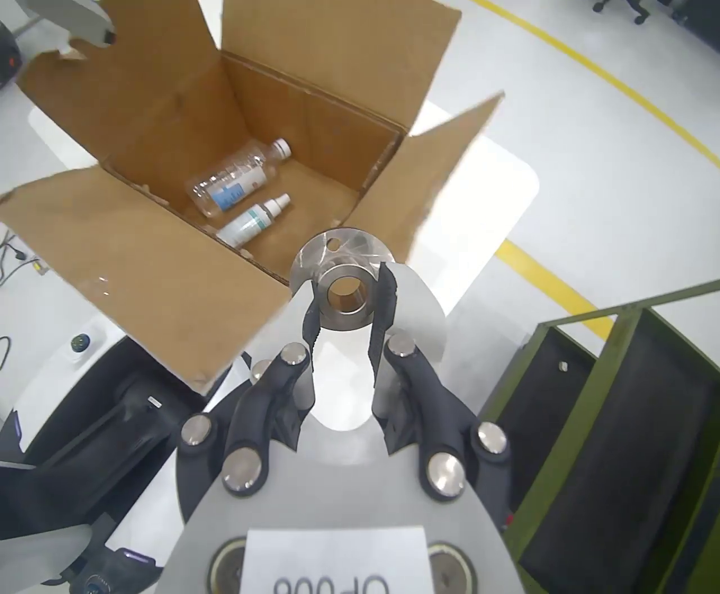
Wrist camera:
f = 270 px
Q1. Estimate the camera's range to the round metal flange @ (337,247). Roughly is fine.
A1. roughly 137 mm

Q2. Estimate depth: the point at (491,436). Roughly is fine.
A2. roughly 66 mm

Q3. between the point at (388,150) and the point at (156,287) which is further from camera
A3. the point at (388,150)

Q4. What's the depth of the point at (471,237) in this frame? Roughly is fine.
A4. roughly 469 mm

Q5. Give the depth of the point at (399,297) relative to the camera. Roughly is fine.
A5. roughly 104 mm

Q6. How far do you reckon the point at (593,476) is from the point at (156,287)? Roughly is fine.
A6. roughly 866 mm

